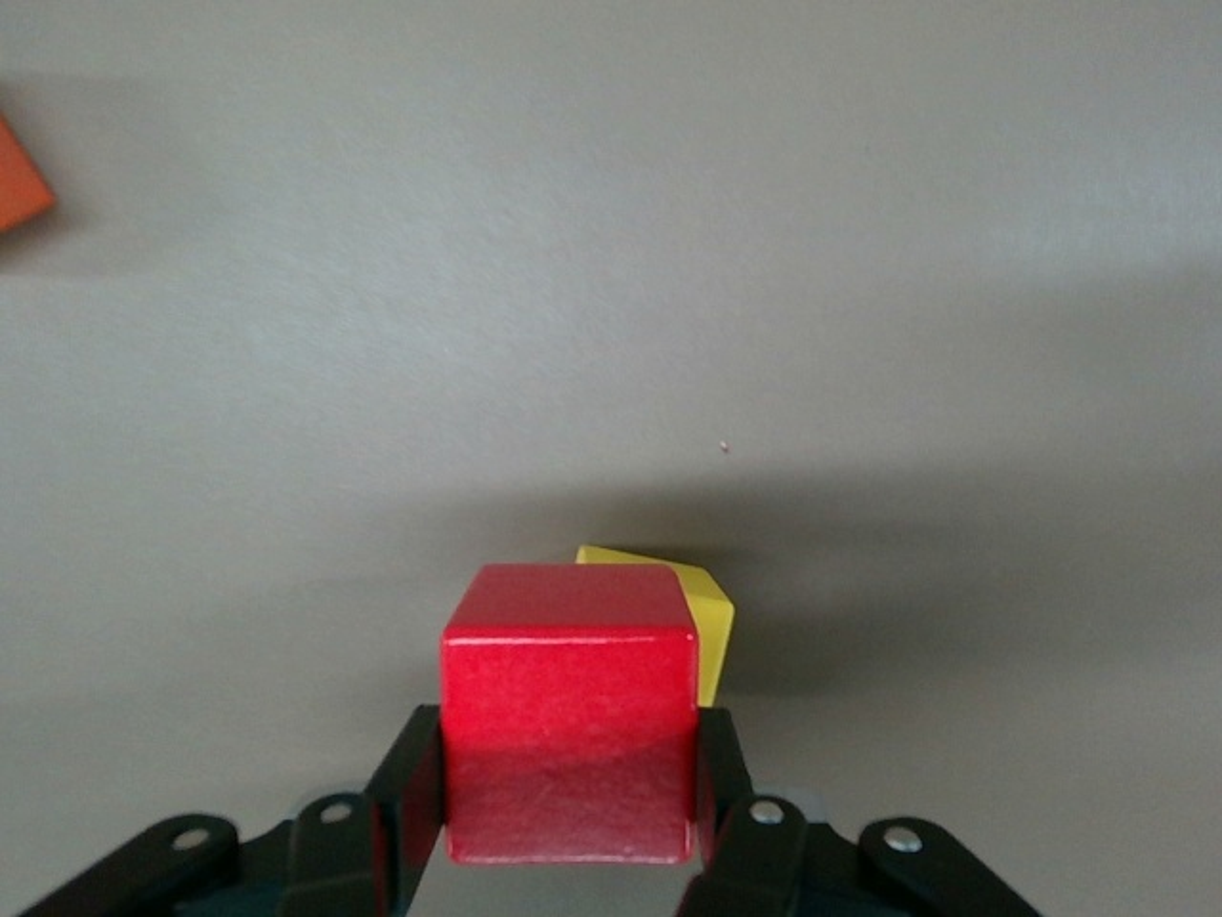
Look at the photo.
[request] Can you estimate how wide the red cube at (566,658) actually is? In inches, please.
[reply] Approximately 2.0 inches
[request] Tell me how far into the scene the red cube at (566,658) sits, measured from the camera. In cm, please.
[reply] Approximately 14.3 centimeters
